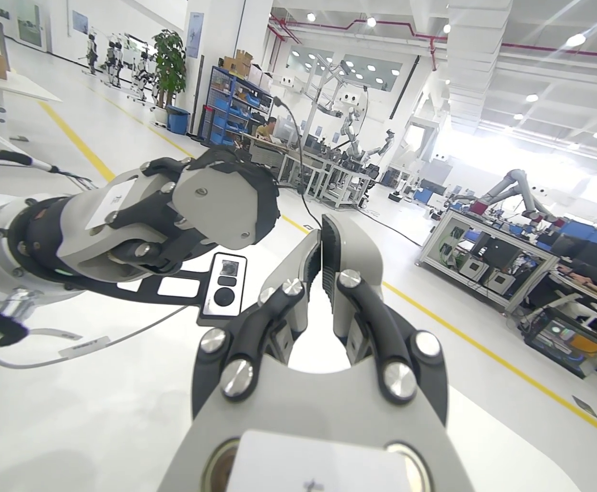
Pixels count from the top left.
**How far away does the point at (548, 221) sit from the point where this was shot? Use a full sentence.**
From the look of it, the point at (548, 221) is 248.0 centimeters from the camera.

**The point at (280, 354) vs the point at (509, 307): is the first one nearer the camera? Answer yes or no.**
Yes

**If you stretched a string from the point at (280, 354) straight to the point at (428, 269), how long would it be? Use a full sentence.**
Going straight from the point at (280, 354) to the point at (428, 269) covers 351.5 centimeters.

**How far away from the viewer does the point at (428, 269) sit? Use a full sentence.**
The depth of the point at (428, 269) is 300.0 centimeters.

